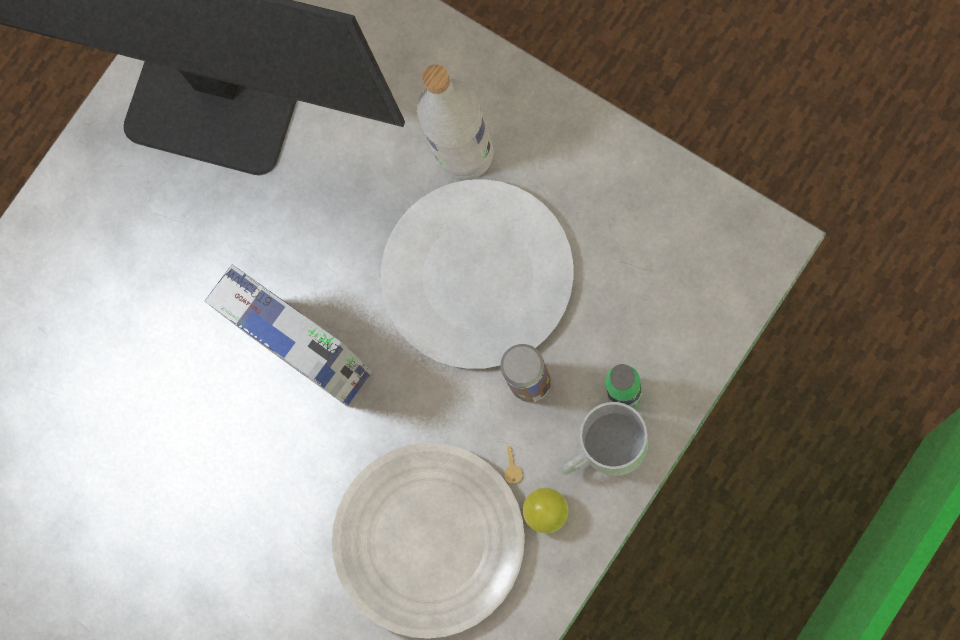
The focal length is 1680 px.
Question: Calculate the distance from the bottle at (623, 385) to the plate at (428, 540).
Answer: 33 centimeters

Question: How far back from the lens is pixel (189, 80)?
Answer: 223 centimeters or so.

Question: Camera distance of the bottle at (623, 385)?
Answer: About 201 centimeters.

